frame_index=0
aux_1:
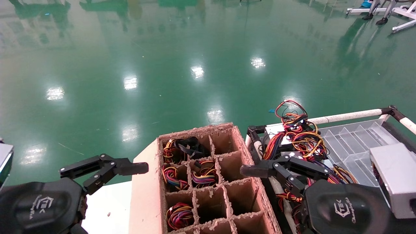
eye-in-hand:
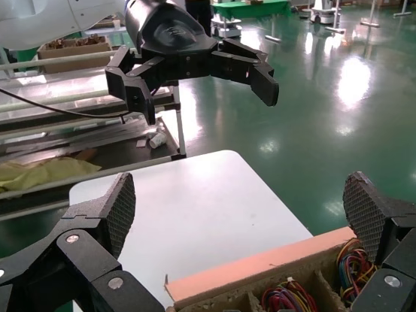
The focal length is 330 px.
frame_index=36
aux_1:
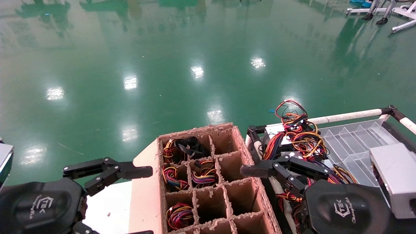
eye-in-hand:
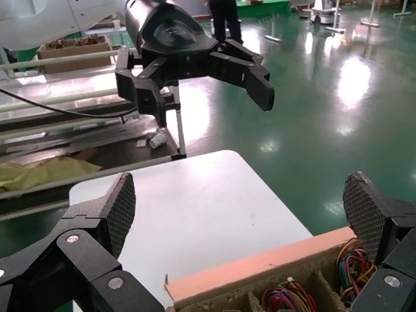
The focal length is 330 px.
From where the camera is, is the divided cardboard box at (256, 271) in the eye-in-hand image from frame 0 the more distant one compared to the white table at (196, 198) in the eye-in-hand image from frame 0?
Nope

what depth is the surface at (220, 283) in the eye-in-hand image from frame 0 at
Approximately 40.6cm

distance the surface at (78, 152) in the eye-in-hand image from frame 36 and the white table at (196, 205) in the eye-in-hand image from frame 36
Approximately 107.0cm

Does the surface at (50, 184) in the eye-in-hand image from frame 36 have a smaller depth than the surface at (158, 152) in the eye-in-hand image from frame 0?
Yep

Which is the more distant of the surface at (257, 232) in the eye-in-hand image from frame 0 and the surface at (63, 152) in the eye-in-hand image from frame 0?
The surface at (63, 152) in the eye-in-hand image from frame 0

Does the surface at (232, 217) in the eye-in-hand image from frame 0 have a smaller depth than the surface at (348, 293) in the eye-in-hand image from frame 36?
Nope

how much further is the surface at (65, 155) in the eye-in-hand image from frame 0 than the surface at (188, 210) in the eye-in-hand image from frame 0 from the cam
Approximately 81.5cm

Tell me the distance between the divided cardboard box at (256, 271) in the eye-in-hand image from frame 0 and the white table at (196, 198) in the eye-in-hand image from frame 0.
Approximately 54.2cm

